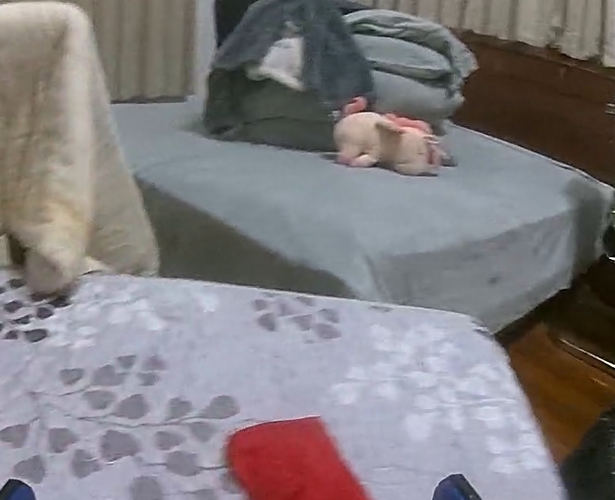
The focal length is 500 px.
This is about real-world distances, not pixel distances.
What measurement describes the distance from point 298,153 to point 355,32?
1.599ft

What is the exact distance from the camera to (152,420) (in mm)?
320

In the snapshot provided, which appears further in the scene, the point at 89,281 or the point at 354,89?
the point at 354,89

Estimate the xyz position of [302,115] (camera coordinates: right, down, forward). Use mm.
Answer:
(-8, -414, 1494)

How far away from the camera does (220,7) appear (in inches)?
106.04

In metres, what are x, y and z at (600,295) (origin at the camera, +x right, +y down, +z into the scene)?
(1.336, 0.140, 1.969)

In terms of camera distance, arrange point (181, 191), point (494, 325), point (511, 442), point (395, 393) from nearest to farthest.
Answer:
point (511, 442) < point (395, 393) < point (181, 191) < point (494, 325)

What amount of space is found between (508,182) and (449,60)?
0.422 meters

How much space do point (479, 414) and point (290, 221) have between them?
540 millimetres

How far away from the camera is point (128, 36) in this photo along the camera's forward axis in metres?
2.368

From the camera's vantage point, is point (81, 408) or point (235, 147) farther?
point (235, 147)

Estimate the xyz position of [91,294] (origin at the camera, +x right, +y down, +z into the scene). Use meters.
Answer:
(-0.214, 0.040, 0.460)

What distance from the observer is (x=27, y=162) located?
470mm

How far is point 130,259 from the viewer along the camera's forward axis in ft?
2.150

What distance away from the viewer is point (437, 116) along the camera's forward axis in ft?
4.921

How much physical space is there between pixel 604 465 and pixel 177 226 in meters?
0.897

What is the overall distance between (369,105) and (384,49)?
208mm

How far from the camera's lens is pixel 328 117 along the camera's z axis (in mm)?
1442

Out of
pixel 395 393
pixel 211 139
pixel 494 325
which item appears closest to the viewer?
pixel 395 393

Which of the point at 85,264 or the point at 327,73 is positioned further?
the point at 327,73

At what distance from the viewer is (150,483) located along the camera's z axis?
0.268 m

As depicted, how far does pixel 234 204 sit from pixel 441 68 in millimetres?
899

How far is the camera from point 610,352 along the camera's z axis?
153.5 centimetres
